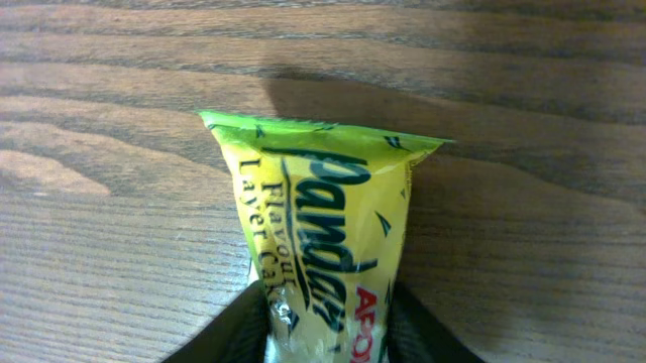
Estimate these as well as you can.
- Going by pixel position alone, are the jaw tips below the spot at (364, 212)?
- yes
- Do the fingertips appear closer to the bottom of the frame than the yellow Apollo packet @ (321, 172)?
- yes
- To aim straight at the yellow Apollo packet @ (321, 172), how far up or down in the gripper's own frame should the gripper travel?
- up by 44 millimetres
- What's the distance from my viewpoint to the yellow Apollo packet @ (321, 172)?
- 68 millimetres
